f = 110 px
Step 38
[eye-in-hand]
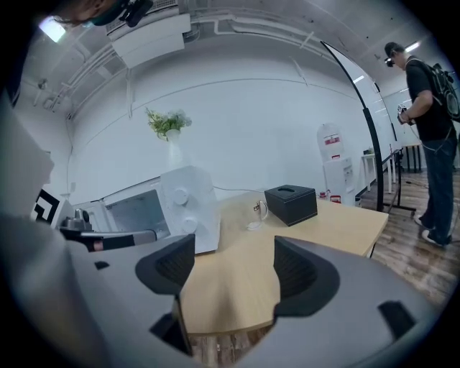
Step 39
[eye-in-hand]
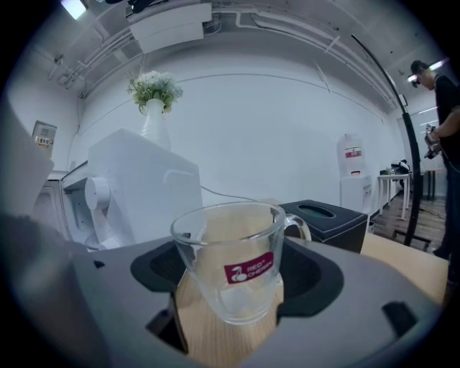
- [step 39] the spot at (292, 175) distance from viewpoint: 0.964 metres
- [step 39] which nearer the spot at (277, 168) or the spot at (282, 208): The spot at (282, 208)
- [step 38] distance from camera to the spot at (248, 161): 1.133 metres
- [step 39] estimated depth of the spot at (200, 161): 0.915 metres
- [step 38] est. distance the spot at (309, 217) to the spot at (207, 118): 1.253 metres
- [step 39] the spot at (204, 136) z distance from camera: 0.914 metres
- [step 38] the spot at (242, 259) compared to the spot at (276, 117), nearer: The spot at (242, 259)
